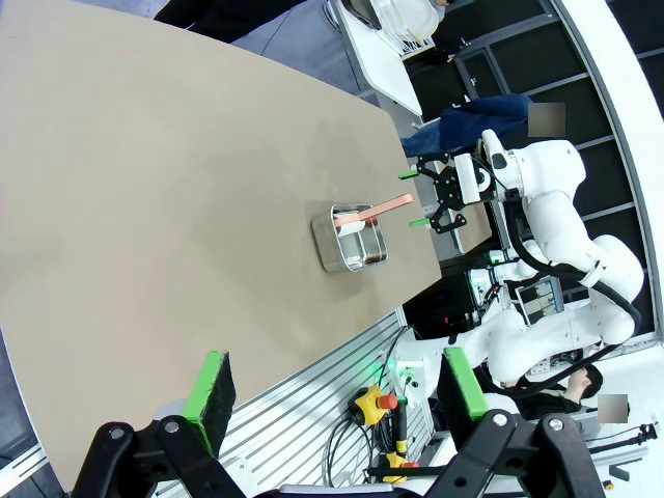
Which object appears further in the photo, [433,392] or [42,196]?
[433,392]

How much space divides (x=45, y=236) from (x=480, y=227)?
8.512 feet

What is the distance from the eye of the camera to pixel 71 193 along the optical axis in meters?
0.339

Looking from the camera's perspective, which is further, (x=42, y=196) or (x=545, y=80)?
(x=545, y=80)

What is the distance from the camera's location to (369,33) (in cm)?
139.0

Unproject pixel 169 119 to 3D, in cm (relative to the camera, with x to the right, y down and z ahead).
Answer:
(-22.6, -19.0, 47.4)

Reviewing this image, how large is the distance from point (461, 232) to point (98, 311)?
1.972 m

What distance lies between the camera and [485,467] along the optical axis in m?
0.081

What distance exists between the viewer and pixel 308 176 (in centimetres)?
72.6

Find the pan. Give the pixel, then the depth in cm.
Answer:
[324,242], 67.0 cm

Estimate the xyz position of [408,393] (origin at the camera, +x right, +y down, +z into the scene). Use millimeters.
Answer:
(240, 429, 1099)

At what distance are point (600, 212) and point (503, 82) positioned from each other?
6.629 ft

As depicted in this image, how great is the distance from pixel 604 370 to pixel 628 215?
1.871m

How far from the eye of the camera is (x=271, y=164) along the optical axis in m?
0.640

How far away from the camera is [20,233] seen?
0.282 metres

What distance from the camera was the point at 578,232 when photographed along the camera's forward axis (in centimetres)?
56.2

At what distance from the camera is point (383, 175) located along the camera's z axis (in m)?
1.031

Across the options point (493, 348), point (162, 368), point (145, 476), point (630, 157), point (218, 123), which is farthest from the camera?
point (630, 157)
